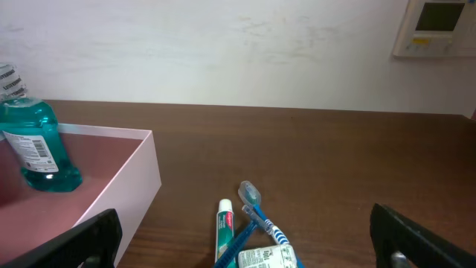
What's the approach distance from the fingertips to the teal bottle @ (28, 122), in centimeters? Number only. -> 18.4
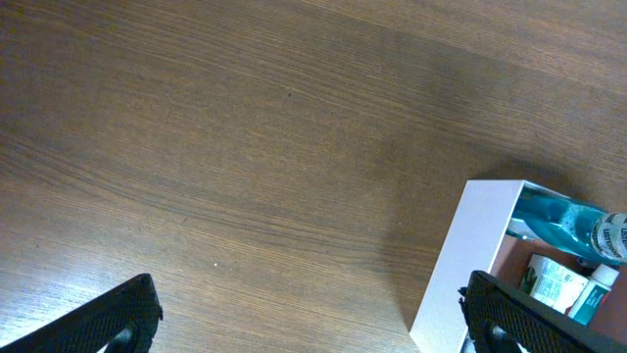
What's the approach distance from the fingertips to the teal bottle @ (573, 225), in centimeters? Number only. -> 11.9
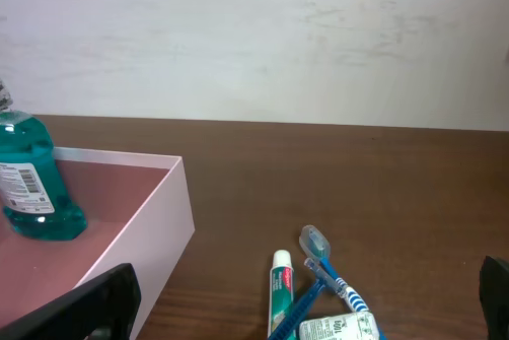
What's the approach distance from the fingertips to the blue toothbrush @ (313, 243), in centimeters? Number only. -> 18.7
